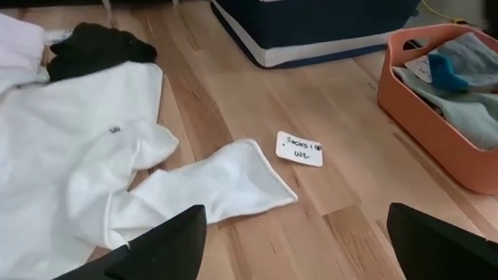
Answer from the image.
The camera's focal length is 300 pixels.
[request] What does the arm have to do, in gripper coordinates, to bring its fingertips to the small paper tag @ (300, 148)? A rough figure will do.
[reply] Move 0.02 m right, 0.04 m down and 0.20 m forward.
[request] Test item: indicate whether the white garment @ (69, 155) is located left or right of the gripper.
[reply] Easy: left.
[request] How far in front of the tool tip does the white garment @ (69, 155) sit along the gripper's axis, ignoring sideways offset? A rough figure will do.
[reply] 0.16 m forward.
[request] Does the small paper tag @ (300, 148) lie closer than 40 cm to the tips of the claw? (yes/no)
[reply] yes
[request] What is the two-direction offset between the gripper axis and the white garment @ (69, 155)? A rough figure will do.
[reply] The in-plane displacement from the gripper axis to the white garment @ (69, 155) amounts to 0.20 m left and 0.03 m down.
